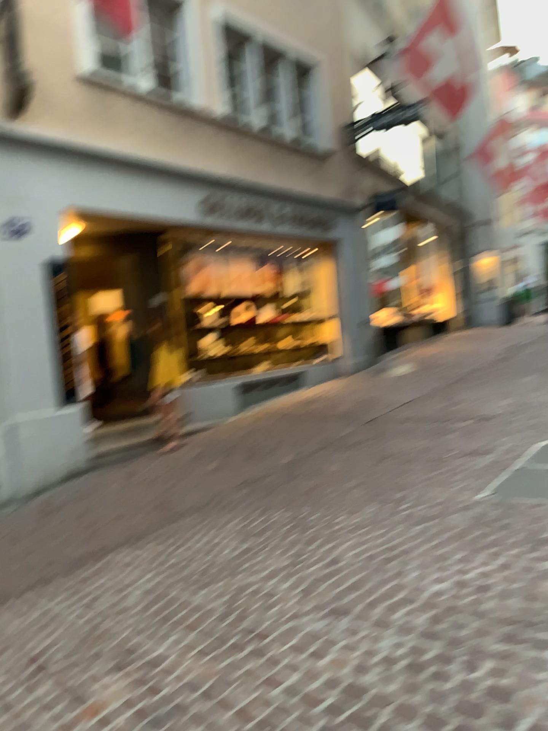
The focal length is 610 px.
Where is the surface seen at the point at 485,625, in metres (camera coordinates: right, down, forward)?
(0.86, 1.08, 2.45)

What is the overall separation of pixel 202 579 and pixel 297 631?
3.27ft

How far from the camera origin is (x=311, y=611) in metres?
2.88

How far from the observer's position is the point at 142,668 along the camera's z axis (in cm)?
270

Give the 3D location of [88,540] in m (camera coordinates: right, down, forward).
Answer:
(-1.46, 1.44, 4.82)

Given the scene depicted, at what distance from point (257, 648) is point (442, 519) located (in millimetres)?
1498

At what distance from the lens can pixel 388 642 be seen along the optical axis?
247cm

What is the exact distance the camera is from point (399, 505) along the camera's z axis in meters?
4.05

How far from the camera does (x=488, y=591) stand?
8.87 ft

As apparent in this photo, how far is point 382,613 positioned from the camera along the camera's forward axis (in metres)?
2.70

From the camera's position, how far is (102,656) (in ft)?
9.48

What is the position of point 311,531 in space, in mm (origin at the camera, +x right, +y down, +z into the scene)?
(250, 1130, 3959)

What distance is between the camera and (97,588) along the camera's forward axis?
3785mm

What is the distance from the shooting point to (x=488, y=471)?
14.4 ft
